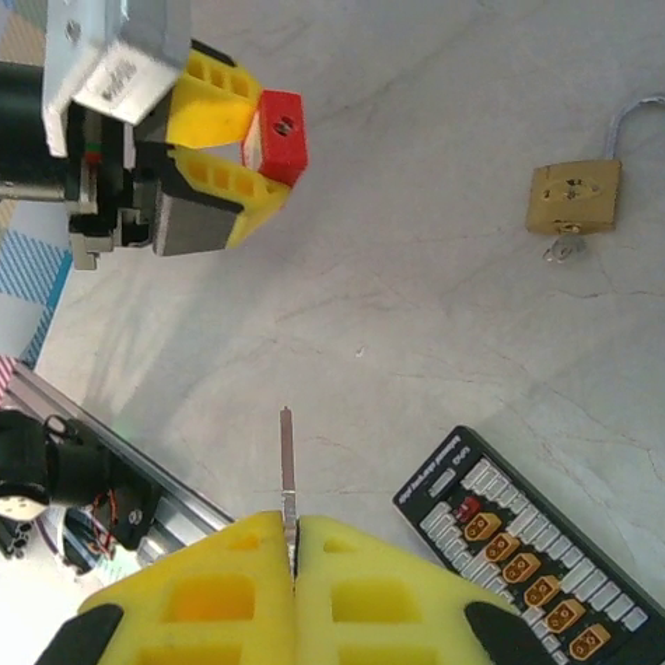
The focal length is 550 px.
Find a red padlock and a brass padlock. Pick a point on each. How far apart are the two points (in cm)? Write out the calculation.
Red padlock: pixel (276, 147), depth: about 24.5 cm
Brass padlock: pixel (574, 195), depth: about 31.8 cm
Offset across the image: about 17.3 cm
Depth offset = 31.8 - 24.5 = 7.3 cm
Total distance = sqrt(offset across the image^2 + depth offset^2) = sqrt(17.3^2 + 7.3^2) = 18.8 cm
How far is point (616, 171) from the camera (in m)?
0.310
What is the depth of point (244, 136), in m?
0.278
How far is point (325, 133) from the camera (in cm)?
49.5
